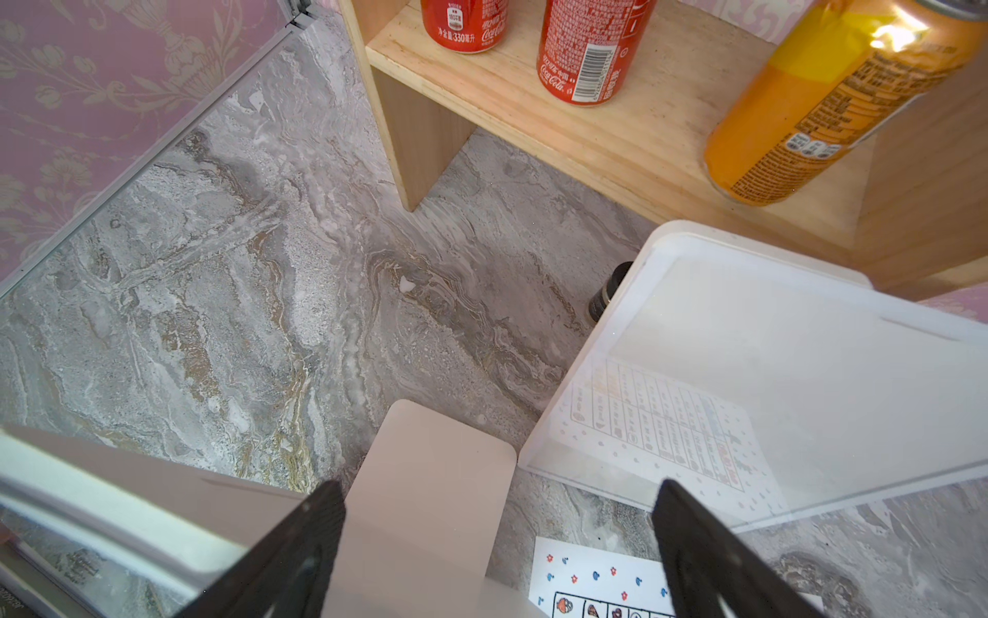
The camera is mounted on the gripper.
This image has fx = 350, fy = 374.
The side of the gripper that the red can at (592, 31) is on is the right.
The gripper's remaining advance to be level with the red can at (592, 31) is 18.7 cm.
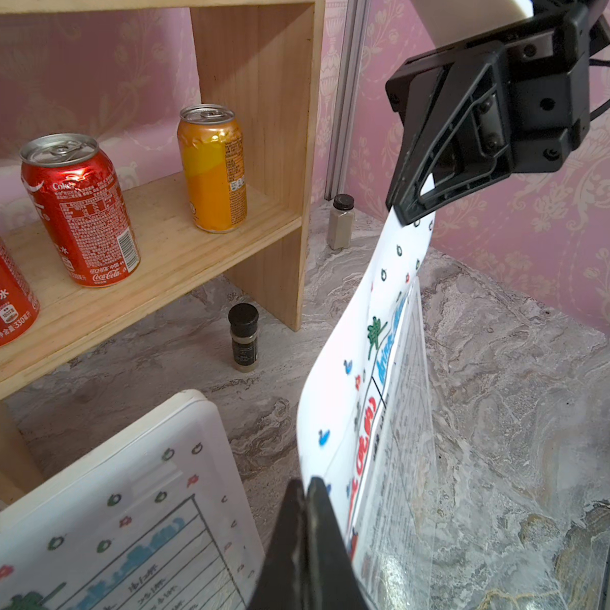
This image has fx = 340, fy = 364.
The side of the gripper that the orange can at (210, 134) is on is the left.
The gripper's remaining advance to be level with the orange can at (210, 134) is 29.4 cm.
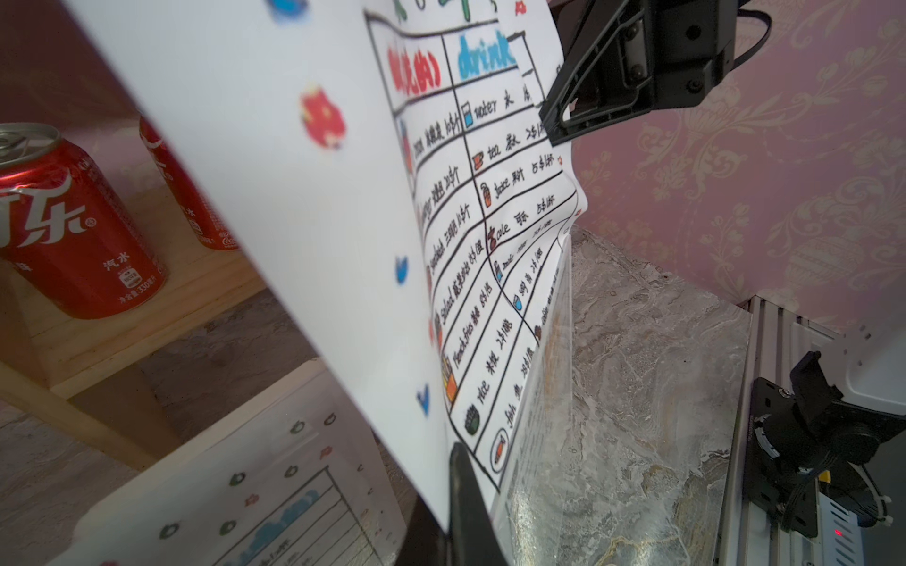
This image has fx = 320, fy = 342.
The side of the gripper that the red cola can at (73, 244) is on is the left.
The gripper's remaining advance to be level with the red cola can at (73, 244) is 12.3 cm.
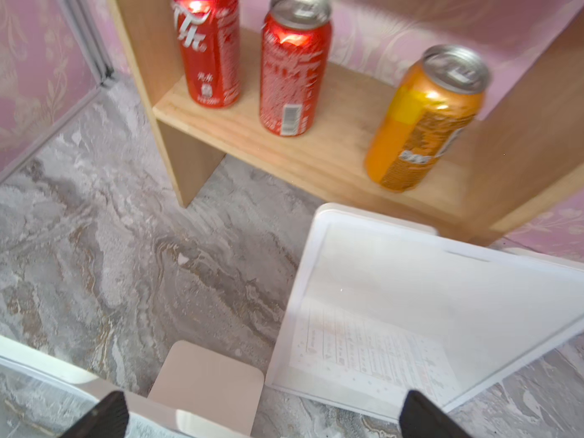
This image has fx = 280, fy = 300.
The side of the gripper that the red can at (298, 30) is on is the right.
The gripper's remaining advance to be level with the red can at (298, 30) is 22.1 cm.
